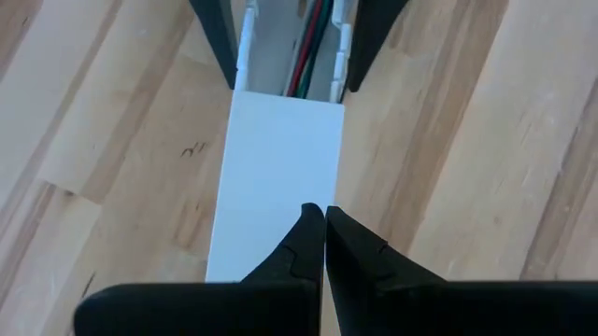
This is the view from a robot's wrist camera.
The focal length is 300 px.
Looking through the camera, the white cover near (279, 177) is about 0.119 metres away.
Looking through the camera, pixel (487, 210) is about 0.184 metres away.
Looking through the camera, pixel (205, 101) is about 0.183 metres away.
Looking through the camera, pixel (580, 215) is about 0.185 metres away.
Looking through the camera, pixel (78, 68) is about 0.182 metres away.
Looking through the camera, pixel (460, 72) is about 0.190 metres away.
